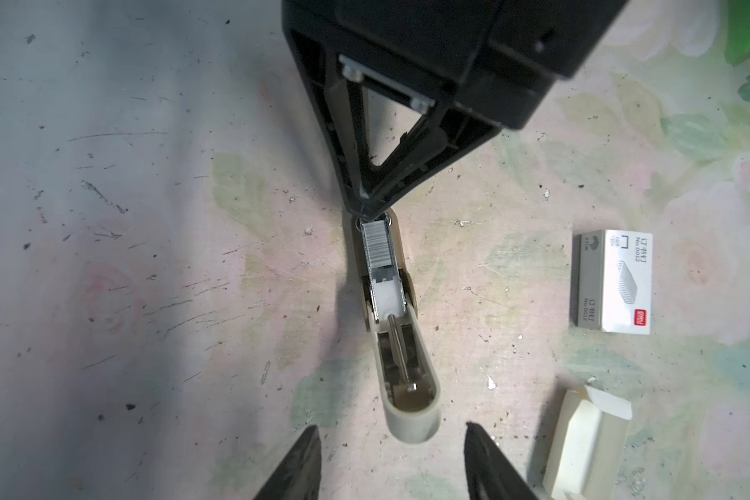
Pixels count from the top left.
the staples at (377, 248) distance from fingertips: 8.0 centimeters
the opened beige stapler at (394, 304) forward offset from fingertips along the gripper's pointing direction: 5.9 centimeters
